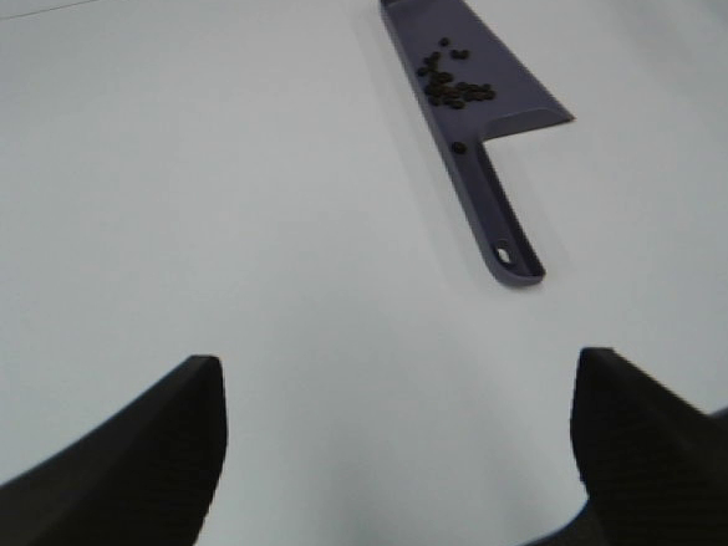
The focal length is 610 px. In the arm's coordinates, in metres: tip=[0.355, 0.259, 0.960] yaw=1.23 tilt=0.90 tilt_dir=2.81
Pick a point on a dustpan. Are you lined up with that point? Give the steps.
Dustpan: at (479, 86)
Spot straight below the gripper: (392, 525)
Gap right in the picture ≈ 0.073 m
Gap up in the picture ≈ 0.337 m
Picture right, in the arm's axes = (cos(yaw), sin(yaw)) = (cos(1.23), sin(1.23)) = (0.334, 0.942)
Picture up, in the arm's axes = (-sin(yaw), cos(yaw)) = (-0.942, 0.334)
Move = gap right × picture right + gap up × picture up = 0.073 × (0.334, 0.942) + 0.337 × (-0.942, 0.334) = (-0.293, 0.181) m
Goal = tip + move = (0.355, 0.259) + (-0.293, 0.181) = (0.062, 0.440) m
Distance to move = √((-0.293)² + 0.181²) = 0.344 m
Lined up (within 0.02 m)? 0.344 ≥ 0.02, so no
